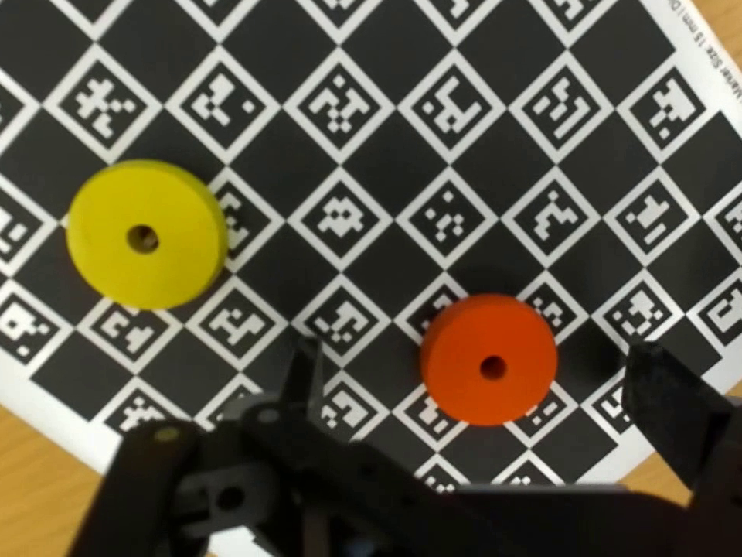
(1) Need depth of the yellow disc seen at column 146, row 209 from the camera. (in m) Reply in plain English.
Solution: The yellow disc seen at column 146, row 209 appears at a camera distance of 0.132 metres.
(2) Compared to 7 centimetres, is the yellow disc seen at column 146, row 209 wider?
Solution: no
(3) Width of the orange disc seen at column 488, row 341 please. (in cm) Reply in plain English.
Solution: The real width of the orange disc seen at column 488, row 341 is roughly 3.7 centimetres.
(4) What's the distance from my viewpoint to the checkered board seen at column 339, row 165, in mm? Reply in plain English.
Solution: The range from the camera to the checkered board seen at column 339, row 165 is 143 millimetres.
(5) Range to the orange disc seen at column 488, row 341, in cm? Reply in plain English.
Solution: From the viewpoint of this photo, the orange disc seen at column 488, row 341 is 14.9 centimetres away.
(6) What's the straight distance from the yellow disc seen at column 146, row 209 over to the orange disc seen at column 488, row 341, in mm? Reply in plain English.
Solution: In the real scene, the yellow disc seen at column 146, row 209 and the orange disc seen at column 488, row 341 are separated by 91 millimetres, point to point.
